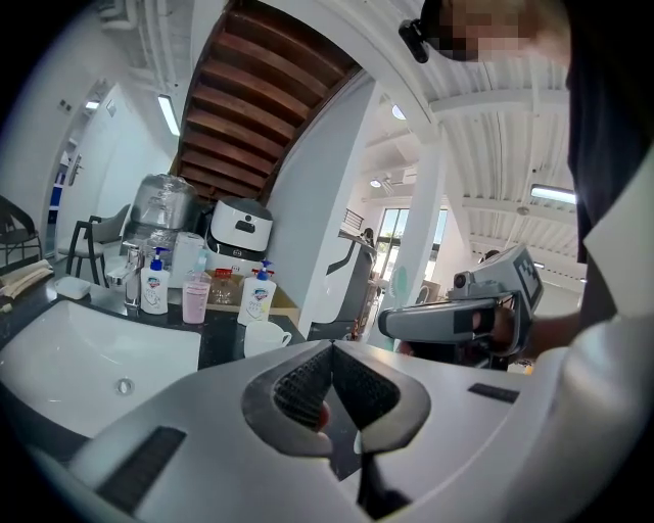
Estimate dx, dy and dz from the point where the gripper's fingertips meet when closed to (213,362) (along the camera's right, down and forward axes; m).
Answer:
(-0.236, 0.148, 0.123)

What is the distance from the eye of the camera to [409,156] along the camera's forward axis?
4.78 metres

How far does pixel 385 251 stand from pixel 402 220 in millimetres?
1722

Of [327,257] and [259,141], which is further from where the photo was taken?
[259,141]

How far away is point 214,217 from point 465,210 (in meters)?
3.77

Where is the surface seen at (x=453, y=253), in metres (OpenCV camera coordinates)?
(4.713, -0.285, 4.855)

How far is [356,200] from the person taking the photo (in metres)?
6.87

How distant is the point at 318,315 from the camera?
1.26 m

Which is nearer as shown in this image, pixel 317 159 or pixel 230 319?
pixel 230 319

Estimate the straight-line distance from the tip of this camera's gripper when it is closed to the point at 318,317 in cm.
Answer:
122.7

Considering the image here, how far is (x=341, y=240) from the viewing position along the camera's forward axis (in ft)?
4.17

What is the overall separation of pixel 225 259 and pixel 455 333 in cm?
137.6

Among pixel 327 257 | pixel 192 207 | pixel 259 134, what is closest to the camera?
pixel 327 257

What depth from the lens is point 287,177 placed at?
1.74m

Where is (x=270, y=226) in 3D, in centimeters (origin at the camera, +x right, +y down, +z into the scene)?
(-54.2, -33.4, 139.3)

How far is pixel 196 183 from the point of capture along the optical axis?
1.66m

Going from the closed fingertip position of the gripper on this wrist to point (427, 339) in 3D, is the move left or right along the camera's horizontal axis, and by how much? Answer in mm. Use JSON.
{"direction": "right", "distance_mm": 73}

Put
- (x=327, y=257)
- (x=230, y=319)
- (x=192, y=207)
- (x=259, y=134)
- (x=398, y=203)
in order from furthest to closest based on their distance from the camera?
(x=398, y=203) > (x=259, y=134) > (x=192, y=207) > (x=327, y=257) > (x=230, y=319)

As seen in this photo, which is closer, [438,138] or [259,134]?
[438,138]

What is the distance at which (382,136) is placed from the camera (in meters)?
4.50

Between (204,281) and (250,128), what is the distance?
1.88m

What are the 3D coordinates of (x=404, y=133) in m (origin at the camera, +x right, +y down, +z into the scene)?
(2.511, -4.210, 3.884)

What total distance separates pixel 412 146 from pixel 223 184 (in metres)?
5.83

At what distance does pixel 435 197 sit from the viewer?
1.16m

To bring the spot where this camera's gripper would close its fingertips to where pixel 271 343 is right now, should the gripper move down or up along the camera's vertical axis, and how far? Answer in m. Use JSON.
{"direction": "down", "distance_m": 0.109}

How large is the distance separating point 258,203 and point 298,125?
3.363 feet

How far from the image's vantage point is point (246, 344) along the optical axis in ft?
0.86
